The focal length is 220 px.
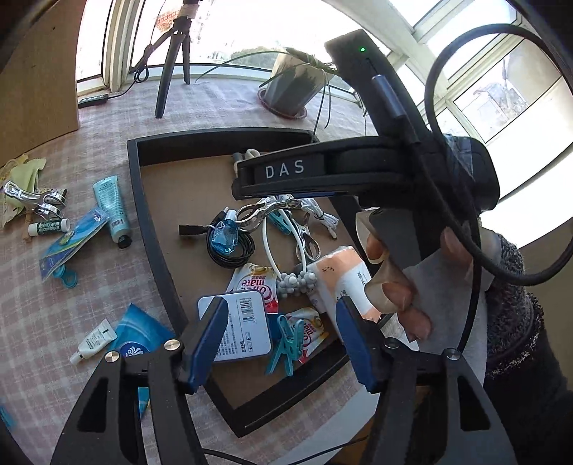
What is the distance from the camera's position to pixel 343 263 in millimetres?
252

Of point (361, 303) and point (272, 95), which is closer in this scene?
point (361, 303)

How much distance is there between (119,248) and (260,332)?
0.596 ft

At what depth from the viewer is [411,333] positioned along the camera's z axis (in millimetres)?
107

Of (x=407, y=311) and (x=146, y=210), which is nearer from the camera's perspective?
(x=407, y=311)

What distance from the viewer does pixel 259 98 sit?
0.44m

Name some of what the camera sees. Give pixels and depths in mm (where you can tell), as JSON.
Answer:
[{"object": "lip balm", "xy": [48, 227]}, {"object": "teal peg", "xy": [286, 343], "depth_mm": 226}, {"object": "white tin", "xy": [247, 322], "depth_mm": 199}, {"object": "teal tube", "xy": [111, 207], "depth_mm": 196}]

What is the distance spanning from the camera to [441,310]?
9.2 centimetres

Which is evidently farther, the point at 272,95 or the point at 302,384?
the point at 272,95

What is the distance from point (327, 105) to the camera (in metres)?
0.60

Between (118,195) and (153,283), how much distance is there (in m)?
0.12

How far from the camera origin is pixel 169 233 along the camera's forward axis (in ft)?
0.76

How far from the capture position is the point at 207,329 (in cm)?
9.1

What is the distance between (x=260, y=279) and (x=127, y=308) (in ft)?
0.50

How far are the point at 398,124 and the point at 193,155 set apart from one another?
288 mm

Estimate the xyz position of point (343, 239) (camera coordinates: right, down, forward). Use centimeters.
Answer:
(10.1, -0.6, 35.8)

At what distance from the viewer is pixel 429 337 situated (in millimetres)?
98

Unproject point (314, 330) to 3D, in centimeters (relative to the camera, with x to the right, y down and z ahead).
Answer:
(3.9, 10.9, 25.7)
